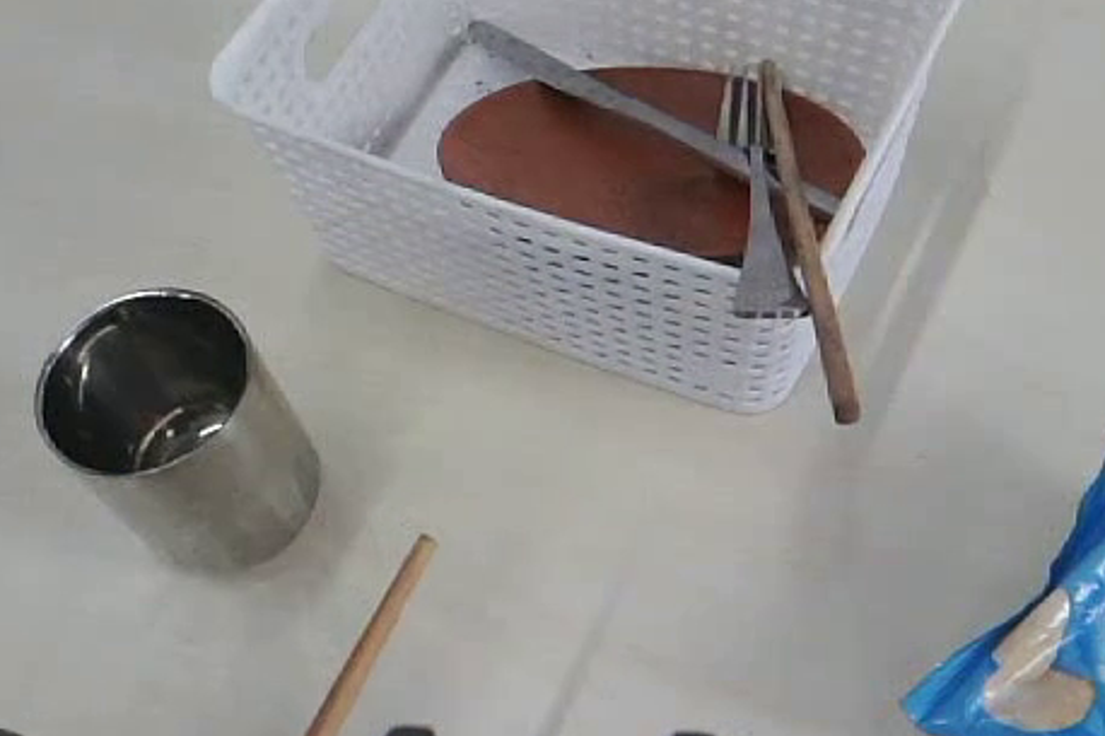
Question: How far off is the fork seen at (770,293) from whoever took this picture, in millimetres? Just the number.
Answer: 305

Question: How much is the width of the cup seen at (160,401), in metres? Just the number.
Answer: 0.065

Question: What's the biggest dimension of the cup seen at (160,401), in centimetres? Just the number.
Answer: 9.4

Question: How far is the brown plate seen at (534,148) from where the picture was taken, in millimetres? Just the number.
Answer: 436

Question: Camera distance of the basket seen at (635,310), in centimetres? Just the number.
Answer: 37.7

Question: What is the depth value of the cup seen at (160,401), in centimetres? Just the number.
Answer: 39.8

